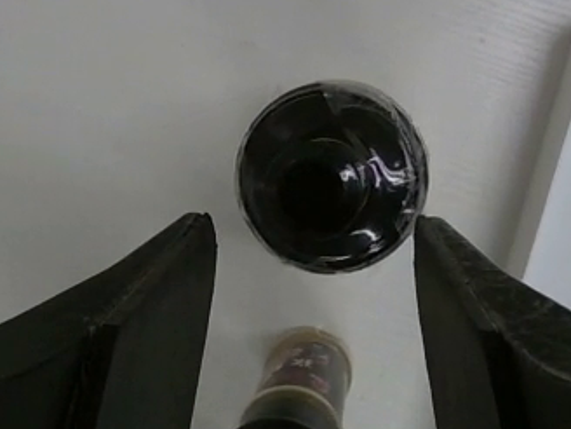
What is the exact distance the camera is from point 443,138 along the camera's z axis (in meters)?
0.30

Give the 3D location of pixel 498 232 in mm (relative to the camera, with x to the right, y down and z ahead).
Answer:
(96, 8, 300)

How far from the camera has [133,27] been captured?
0.31 meters

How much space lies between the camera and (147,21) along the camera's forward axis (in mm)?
311

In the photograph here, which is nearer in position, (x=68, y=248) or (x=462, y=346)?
(x=462, y=346)

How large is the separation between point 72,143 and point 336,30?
134 millimetres

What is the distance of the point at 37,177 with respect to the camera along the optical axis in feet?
1.08

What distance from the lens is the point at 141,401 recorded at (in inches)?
3.88

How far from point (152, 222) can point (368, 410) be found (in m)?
0.13

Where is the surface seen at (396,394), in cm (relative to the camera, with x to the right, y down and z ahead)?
(5.1, 8.2, 31.7)

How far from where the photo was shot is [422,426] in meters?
0.32

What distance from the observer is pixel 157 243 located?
0.13 meters

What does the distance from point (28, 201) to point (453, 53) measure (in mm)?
209

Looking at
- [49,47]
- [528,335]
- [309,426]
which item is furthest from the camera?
[49,47]

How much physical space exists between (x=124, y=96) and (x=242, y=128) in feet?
0.19

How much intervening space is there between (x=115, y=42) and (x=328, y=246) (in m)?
0.18

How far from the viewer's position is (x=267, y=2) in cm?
30.2

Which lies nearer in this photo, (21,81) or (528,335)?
(528,335)

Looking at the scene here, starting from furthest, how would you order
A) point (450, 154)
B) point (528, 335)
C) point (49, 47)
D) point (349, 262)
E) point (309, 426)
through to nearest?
point (49, 47) > point (450, 154) > point (309, 426) > point (349, 262) > point (528, 335)

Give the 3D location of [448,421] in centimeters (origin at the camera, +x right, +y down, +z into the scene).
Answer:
(2.6, 3.2, 10.8)

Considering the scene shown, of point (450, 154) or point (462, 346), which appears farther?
point (450, 154)

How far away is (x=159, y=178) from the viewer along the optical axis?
32.0 centimetres
